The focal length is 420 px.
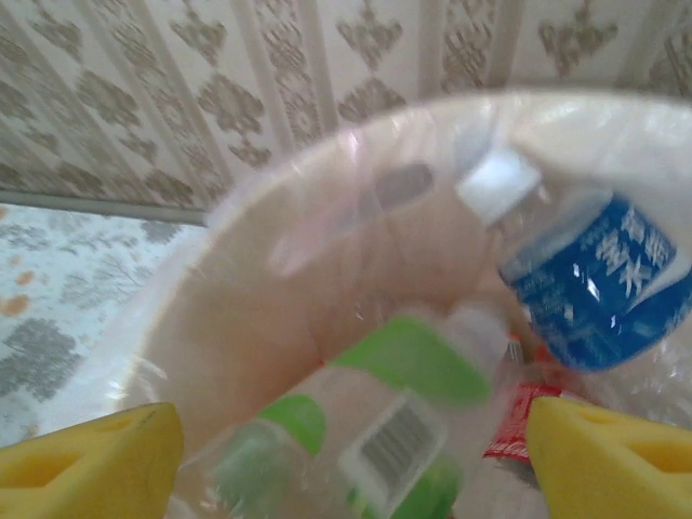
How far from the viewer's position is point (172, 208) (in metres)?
0.572

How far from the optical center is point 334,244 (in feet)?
0.648

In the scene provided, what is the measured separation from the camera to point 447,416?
5.55 inches

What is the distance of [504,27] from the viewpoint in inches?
11.26

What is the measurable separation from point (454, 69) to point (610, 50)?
0.341 feet

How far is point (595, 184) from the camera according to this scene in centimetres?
16.8

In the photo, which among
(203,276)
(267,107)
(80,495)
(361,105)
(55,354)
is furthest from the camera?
(55,354)

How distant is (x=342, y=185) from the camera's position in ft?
0.560

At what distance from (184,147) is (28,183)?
1.075ft

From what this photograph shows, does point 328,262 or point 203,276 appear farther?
point 328,262

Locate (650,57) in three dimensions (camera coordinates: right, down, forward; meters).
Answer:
(0.204, -0.136, 0.282)

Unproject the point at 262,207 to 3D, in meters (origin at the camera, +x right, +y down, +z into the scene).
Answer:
(-0.032, -0.019, 0.155)

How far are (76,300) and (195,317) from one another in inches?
17.86

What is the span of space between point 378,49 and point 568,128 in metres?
0.200

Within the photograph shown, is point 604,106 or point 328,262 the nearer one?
point 604,106

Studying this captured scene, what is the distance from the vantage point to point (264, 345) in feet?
0.614

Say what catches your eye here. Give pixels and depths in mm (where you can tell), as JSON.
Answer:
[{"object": "white cap", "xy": [498, 186], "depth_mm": 164}, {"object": "blurred green-labelled bottle", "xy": [411, 374]}, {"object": "bin", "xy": [328, 144], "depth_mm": 163}]

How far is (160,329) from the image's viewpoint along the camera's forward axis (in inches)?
5.14
